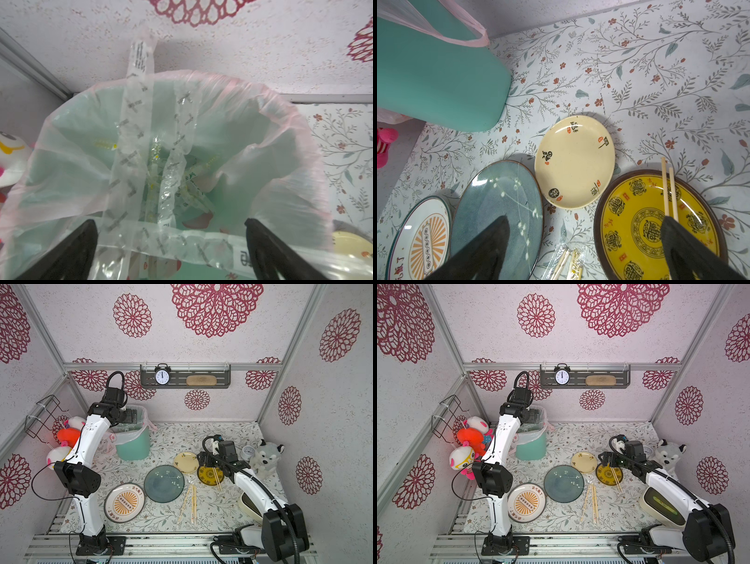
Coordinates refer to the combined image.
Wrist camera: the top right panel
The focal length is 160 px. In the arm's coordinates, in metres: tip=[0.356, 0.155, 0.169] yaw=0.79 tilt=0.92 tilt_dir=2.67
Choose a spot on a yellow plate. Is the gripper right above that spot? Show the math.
Yellow plate: at (618, 218)
Spot straight below the gripper: (625, 216)
Offset right in the picture: about -0.011 m
Offset up in the picture: about -0.003 m
Picture right, in the arm's axes = (cos(yaw), sin(yaw)) = (cos(0.79), sin(0.79)) = (0.704, 0.710)
Picture up, in the arm's axes = (-sin(yaw), cos(yaw)) = (-0.710, 0.704)
Move = offset right * picture right + offset up * picture up = -0.011 * (0.704, 0.710) + (-0.003) * (-0.710, 0.704) = (-0.006, -0.010) m
New position = tip + move = (0.356, 0.155) + (-0.006, -0.010) = (0.350, 0.145) m
Length of the move = sqrt((-0.006)^2 + (-0.010)^2) = 0.012 m
Lined up (within 0.02 m)? 0.012 < 0.02, so yes
